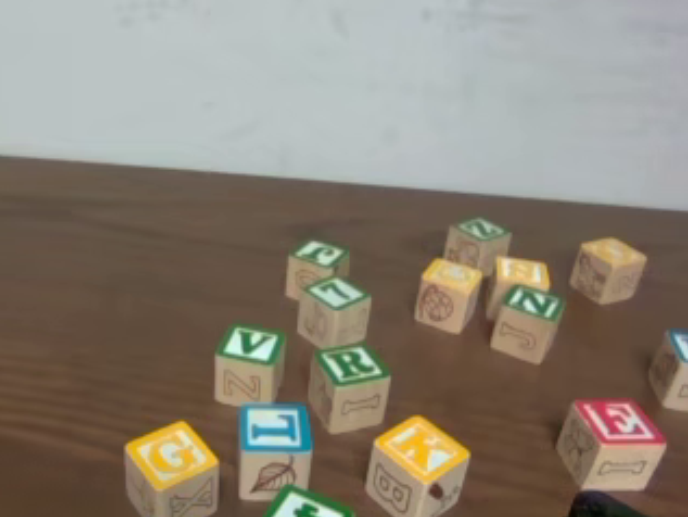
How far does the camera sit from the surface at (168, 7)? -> Roughly 22.1 inches.
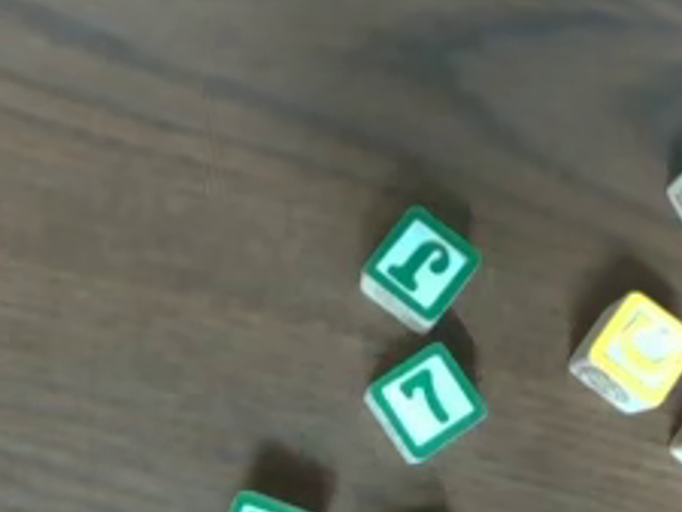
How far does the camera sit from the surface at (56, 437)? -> Roughly 13.8 inches.
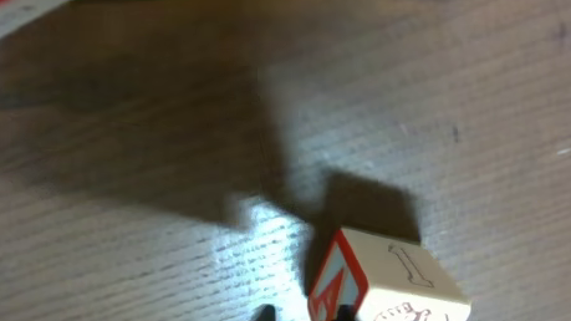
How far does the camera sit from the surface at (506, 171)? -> Roughly 4.7 inches.
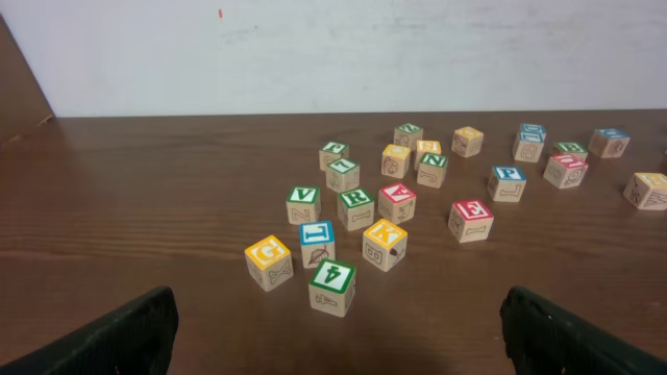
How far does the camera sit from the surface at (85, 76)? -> Roughly 23.2 inches.
